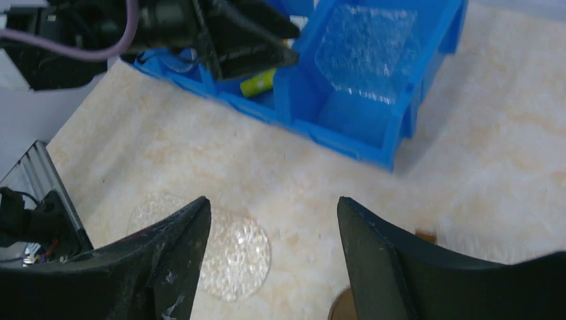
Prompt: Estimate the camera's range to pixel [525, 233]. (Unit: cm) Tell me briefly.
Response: The camera is separated from pixel [525, 233] by 30 cm.

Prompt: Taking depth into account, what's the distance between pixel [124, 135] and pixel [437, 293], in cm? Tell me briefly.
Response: The vector from pixel [124, 135] to pixel [437, 293] has a length of 69 cm.

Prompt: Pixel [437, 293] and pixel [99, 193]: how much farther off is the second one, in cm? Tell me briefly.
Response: Measured from the camera, pixel [99, 193] sits behind pixel [437, 293] by 54 cm.

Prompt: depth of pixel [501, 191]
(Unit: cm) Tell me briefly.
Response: Pixel [501, 191] is at a depth of 32 cm.

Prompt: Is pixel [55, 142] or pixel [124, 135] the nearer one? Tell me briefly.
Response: Comparing pixel [55, 142] and pixel [124, 135], the smaller distance from the camera belongs to pixel [124, 135].

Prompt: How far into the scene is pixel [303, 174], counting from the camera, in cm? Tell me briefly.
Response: In this image, the depth of pixel [303, 174] is roughly 43 cm.

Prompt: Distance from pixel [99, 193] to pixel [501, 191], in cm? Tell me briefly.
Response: Between pixel [501, 191] and pixel [99, 193], the distance is 68 cm.

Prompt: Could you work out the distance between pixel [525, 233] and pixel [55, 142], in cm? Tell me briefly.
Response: The segment joining pixel [525, 233] and pixel [55, 142] has a length of 95 cm.

